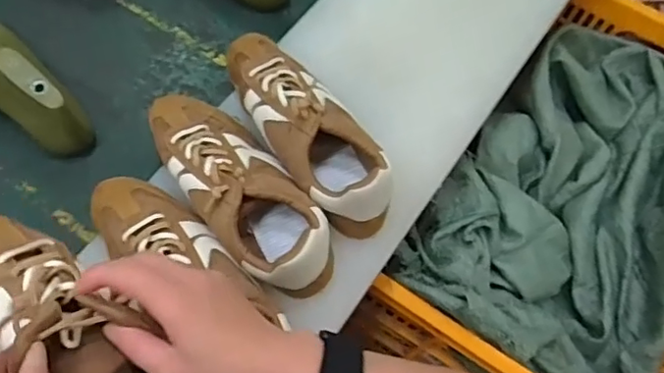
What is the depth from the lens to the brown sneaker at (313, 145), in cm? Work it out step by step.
Opposite edges: (234, 40), (384, 219)
Actual span across the line of sight: about 23.7 cm
Span in pixels = sqrt((384 - 234)^2 + (219 - 40)^2) = 234 px
Focal length: about 580 px
Distance from the camera = focal length * actual span / span in pixels = 580 * 23.7 / 234 = 58.7 cm
